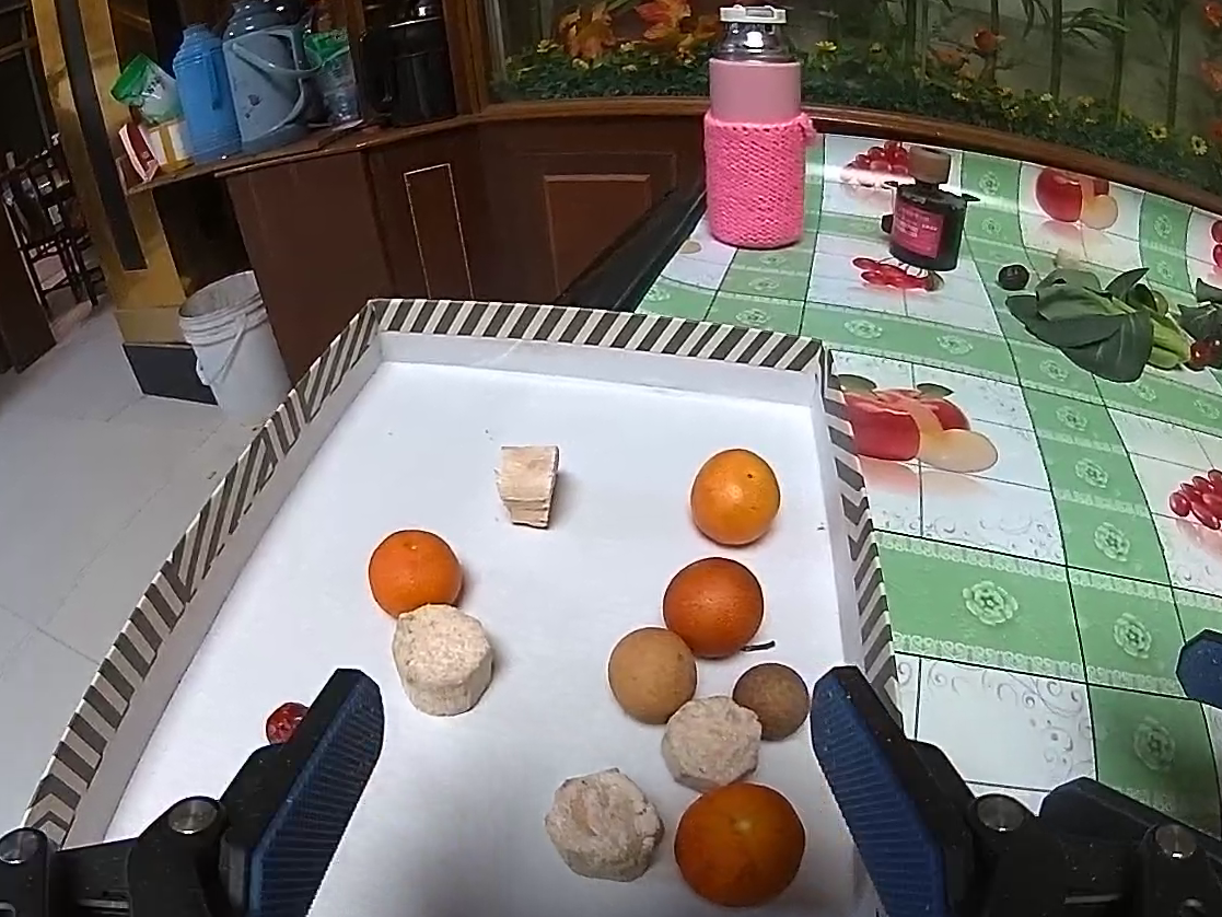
Operator: Measured from the brown fruit @ 649,665, is the orange @ 740,838 up or down in the camera frame?
Robot: down
Operator: Is the brown fruit @ 649,665 narrower than 4 cm or not?
Robot: yes
